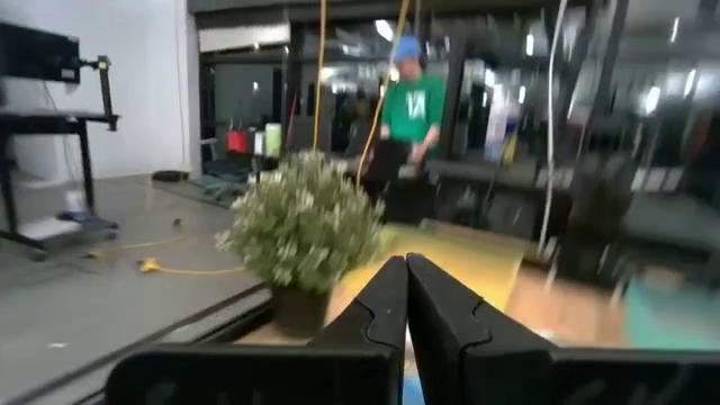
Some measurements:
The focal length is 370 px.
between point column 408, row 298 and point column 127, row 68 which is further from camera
point column 127, row 68
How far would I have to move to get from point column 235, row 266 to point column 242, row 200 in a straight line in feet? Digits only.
7.1
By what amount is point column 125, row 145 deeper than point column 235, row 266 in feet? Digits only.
4.4
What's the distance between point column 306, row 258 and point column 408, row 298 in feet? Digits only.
1.0
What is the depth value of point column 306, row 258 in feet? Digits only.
1.2
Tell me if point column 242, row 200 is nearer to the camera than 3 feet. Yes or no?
yes
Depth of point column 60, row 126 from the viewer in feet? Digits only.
7.7
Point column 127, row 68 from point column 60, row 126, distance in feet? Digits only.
5.0
